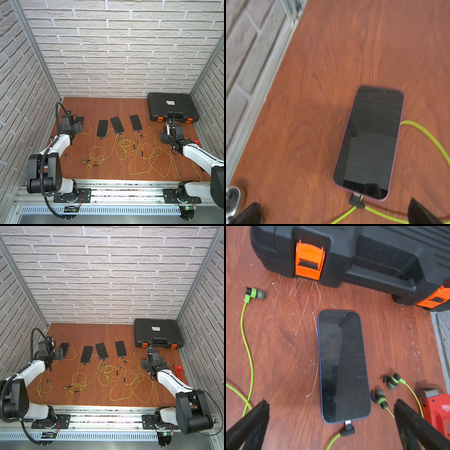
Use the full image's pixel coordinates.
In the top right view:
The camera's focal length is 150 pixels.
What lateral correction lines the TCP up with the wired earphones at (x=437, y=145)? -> Should be 13.5 cm to the right.
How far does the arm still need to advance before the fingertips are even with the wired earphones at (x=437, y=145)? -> 10.1 cm more.
